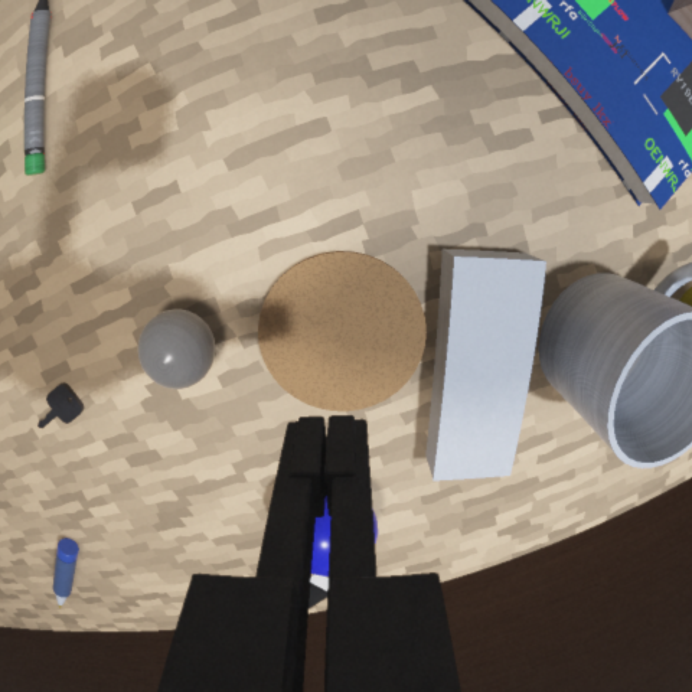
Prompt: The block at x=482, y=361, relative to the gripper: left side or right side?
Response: Right

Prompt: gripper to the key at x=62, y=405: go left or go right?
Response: Left

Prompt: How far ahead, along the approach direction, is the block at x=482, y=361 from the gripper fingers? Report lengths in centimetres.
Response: About 8.0 cm

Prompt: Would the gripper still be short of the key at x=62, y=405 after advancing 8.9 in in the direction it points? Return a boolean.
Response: False

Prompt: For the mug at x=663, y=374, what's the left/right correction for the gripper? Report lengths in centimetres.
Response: Right: 18.8 cm

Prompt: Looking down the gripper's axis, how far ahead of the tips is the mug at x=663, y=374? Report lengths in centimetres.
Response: About 7.7 cm

